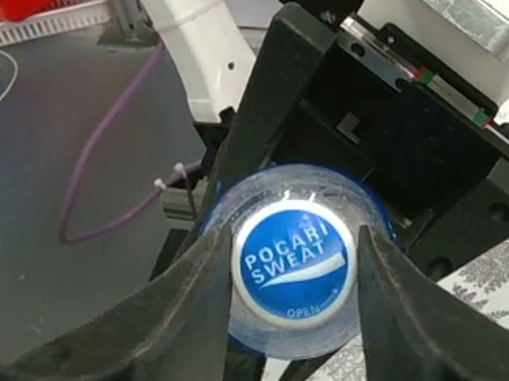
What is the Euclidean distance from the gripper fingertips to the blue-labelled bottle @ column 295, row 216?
about 1.2 cm
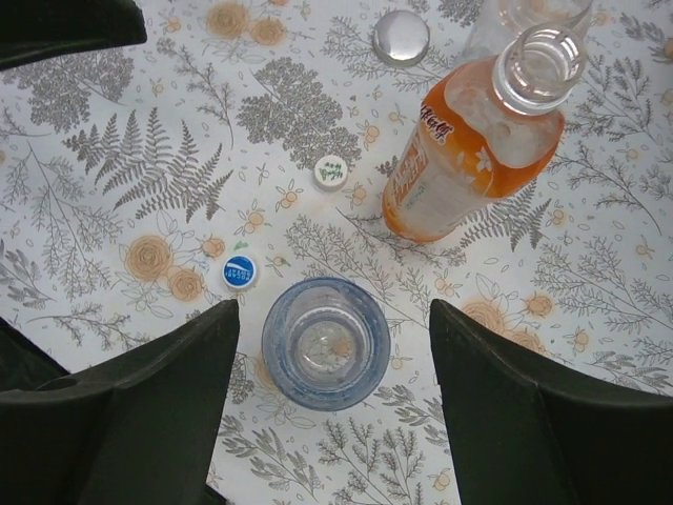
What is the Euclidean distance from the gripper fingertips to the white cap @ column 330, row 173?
about 22.8 cm
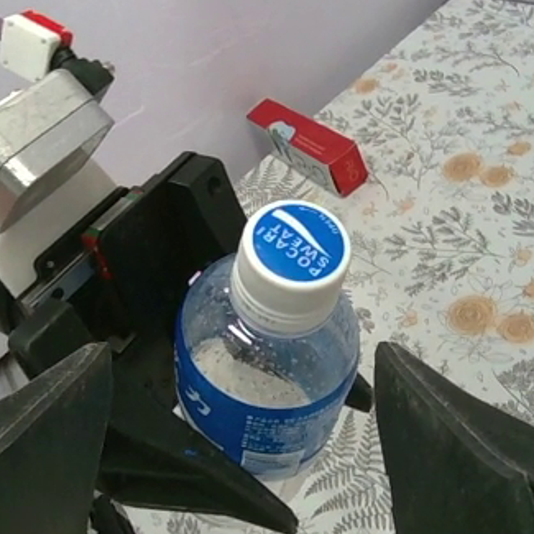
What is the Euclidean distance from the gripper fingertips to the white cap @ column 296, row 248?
about 3.5 cm
